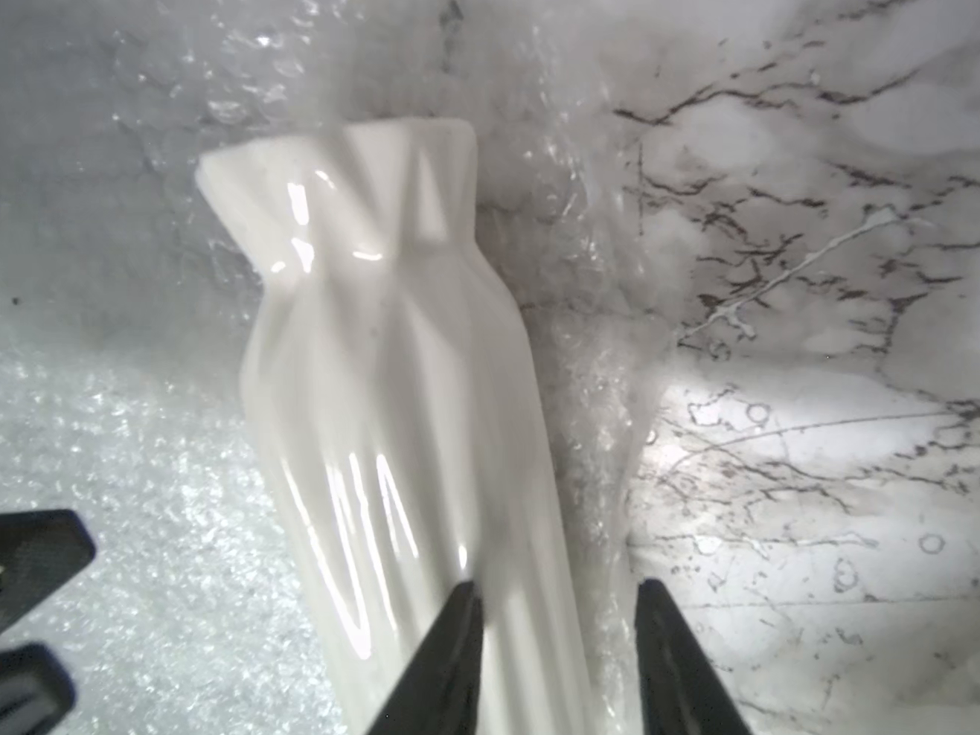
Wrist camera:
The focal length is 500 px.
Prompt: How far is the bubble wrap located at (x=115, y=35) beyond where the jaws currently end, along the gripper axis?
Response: 9.5 cm

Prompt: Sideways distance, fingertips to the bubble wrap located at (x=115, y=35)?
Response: Left by 12.6 cm

